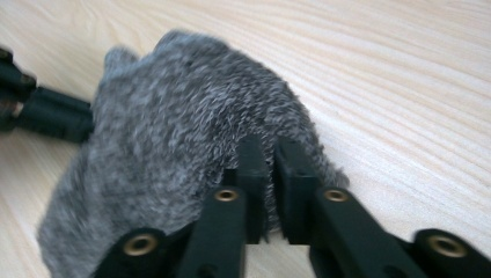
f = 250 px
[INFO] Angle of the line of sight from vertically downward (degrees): 29
